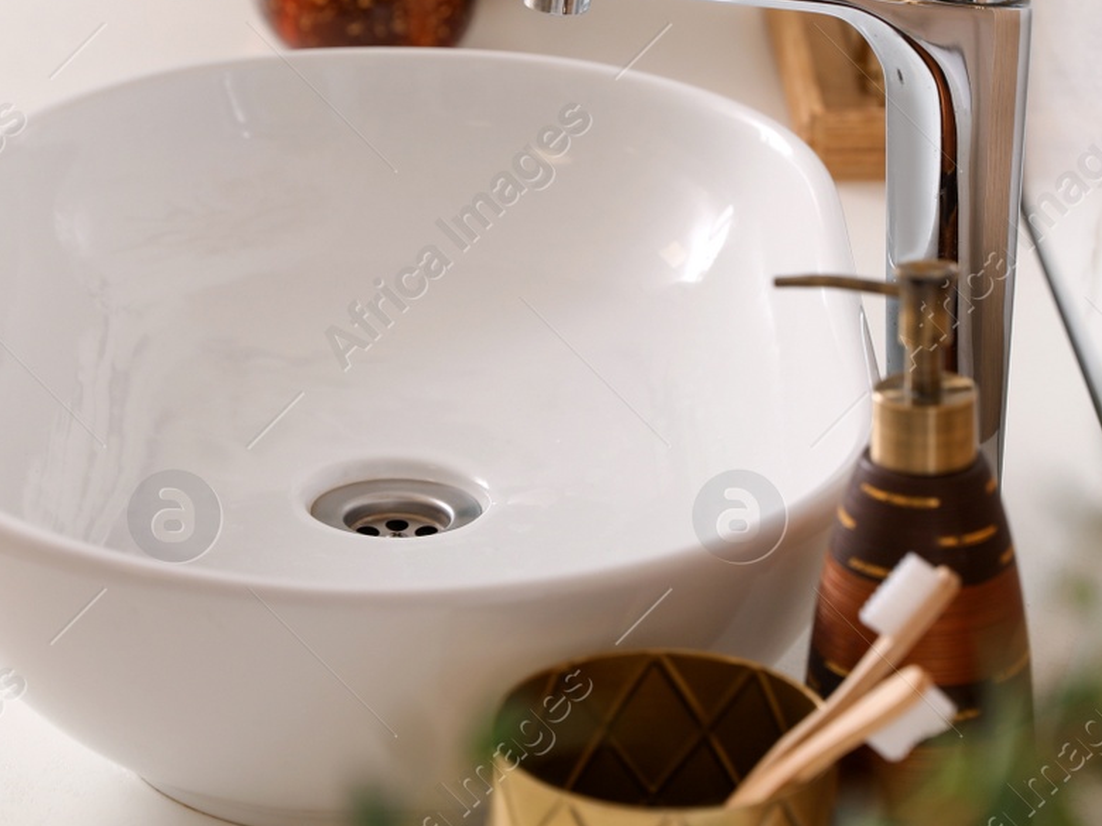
Query: Seen from the camera, which is farther off, the bamboo toothbrush near x=890, y=644 or the ceramic sink basin?
Result: ceramic sink basin
